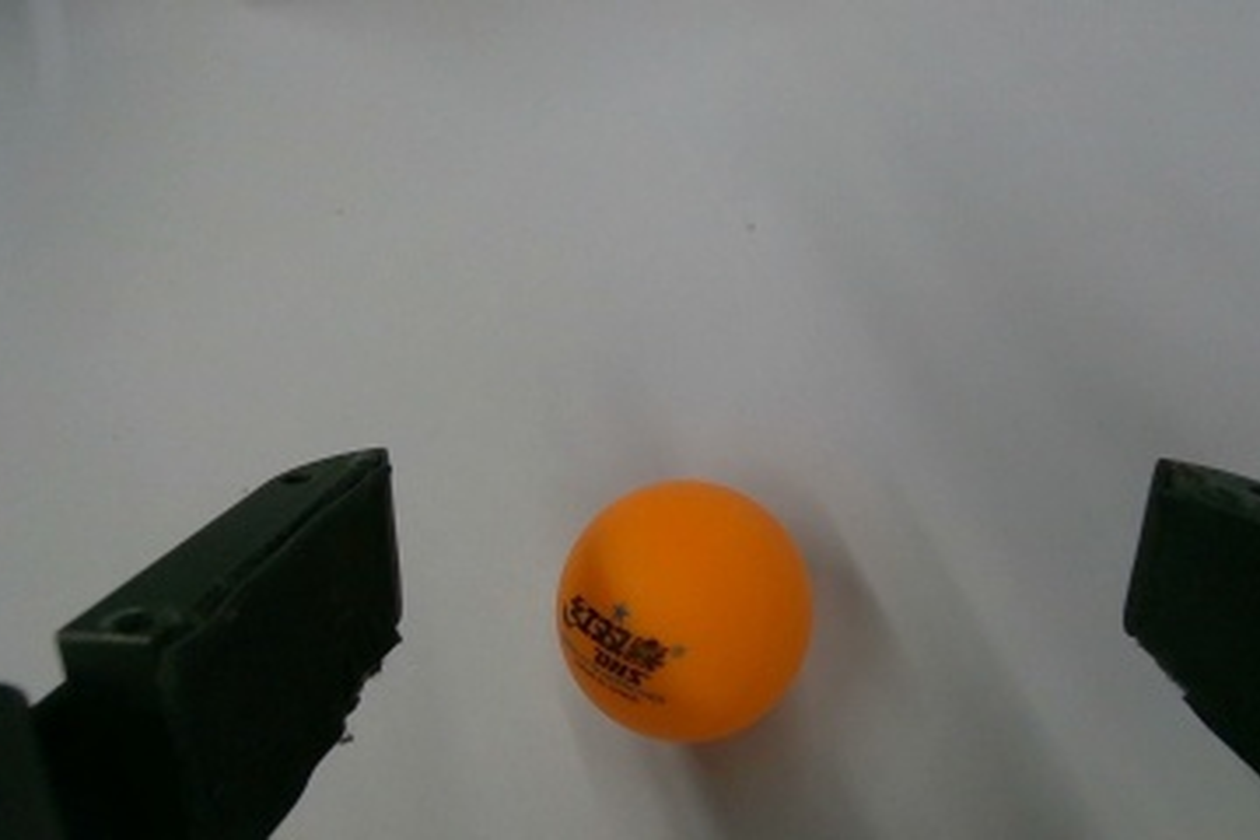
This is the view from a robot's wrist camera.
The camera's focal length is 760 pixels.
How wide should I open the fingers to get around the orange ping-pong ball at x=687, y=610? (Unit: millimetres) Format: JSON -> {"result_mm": 38}
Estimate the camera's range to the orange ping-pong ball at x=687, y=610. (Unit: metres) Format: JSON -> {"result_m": 0.105}
